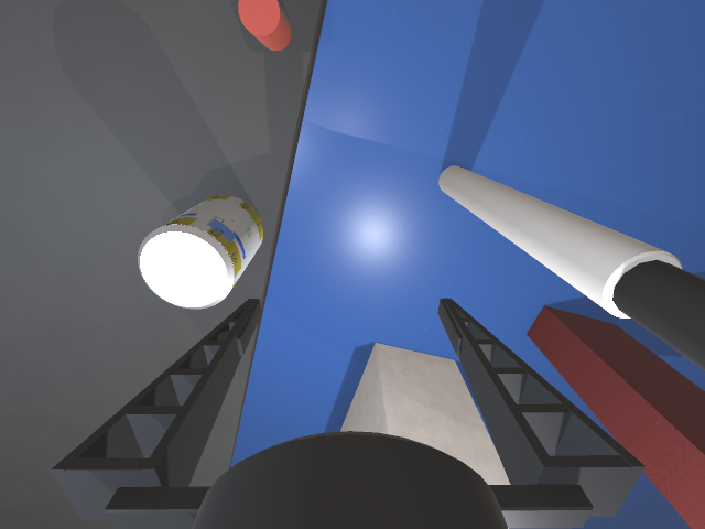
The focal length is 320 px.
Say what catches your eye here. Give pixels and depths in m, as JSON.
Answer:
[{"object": "cylinder", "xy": [266, 22], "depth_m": 0.228}, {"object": "can", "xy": [201, 252], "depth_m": 0.242}]

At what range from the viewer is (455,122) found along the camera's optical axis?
3.118 feet

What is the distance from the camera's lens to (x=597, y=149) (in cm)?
99.2

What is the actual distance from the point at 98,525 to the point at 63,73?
73.1cm

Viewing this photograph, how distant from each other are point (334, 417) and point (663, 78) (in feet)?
5.469

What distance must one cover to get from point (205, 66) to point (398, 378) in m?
1.065

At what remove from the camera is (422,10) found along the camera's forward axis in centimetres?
83.5

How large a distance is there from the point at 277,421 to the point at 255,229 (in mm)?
1390

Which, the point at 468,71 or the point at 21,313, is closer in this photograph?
the point at 21,313

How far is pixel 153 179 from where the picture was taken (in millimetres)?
325

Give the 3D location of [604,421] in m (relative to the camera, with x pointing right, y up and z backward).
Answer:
(0.714, -0.445, -0.900)

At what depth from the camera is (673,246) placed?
3.732ft

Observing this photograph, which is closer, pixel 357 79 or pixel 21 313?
pixel 21 313

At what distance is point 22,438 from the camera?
18.73 inches

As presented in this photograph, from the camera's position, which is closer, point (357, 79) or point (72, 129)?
point (72, 129)

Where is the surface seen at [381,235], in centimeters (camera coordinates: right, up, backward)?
(10.1, 10.1, -109.3)

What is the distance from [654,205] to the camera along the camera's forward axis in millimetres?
1073

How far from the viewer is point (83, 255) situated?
14.06 inches
